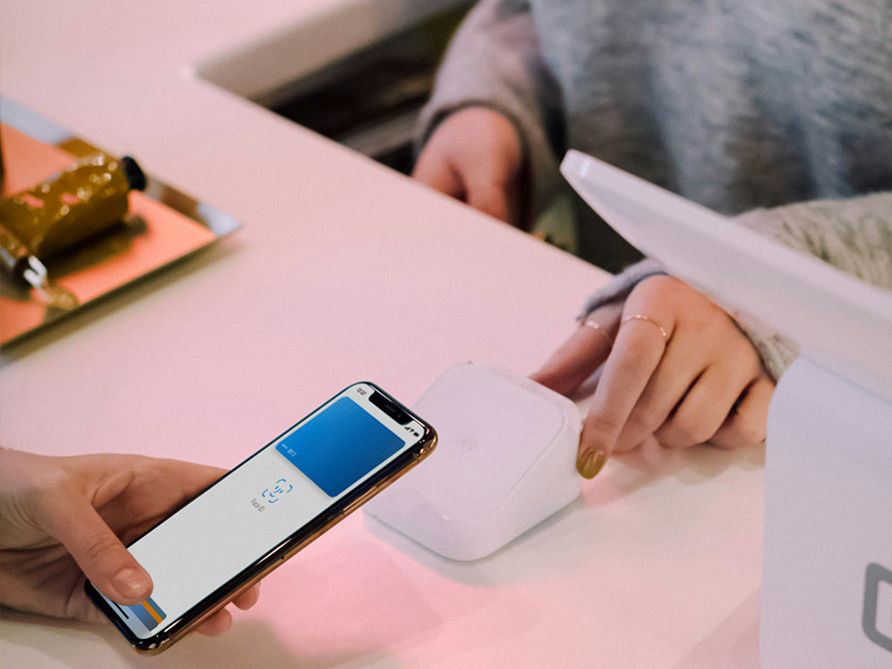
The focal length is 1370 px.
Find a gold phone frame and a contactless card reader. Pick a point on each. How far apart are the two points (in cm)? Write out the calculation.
Gold phone frame: pixel (288, 543), depth ≈ 50.7 cm
Contactless card reader: pixel (485, 463), depth ≈ 55.2 cm
Difference across the image ≈ 7.7 cm
Depth difference = 55.2 - 50.7 = 4.5 cm
Distance = sqrt(difference across the image^2 + depth difference^2) = sqrt(7.7^2 + 4.5^2) = 8.9 cm
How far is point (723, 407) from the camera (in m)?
0.58
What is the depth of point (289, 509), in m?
0.52
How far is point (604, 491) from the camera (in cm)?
58.2
